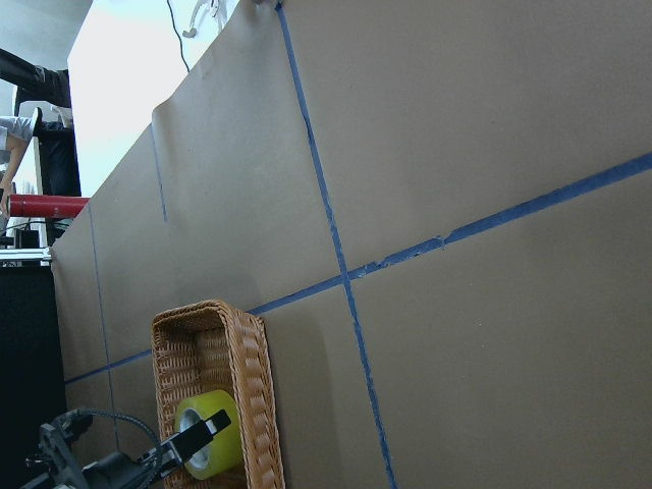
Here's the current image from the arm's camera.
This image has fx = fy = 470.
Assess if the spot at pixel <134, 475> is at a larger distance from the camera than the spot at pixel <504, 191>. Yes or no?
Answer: yes
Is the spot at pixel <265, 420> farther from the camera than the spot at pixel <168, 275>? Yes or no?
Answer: no
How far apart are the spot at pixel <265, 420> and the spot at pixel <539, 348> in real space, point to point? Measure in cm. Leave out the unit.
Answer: 34.7
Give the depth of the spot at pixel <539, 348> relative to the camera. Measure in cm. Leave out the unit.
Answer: 35.1
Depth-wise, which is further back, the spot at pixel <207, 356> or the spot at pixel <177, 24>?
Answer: spot at pixel <177, 24>
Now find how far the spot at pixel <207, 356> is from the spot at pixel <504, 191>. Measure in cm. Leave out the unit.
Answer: 51.0
